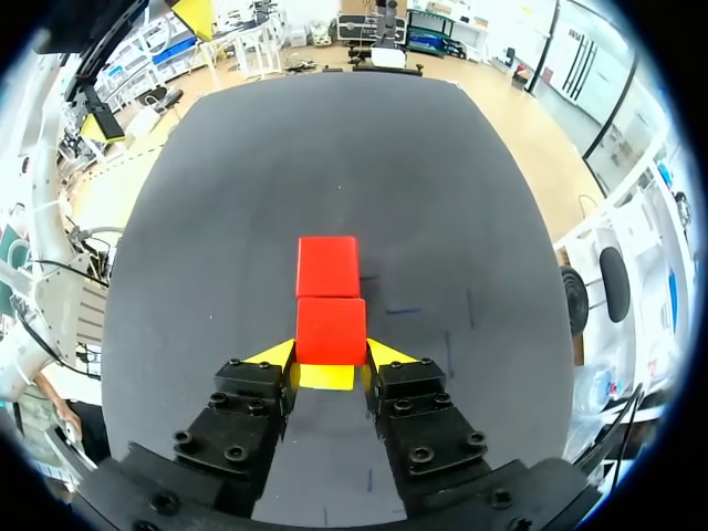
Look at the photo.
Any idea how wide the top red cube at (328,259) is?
2.8 centimetres
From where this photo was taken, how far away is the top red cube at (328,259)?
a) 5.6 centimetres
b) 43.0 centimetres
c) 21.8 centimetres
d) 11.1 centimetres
d
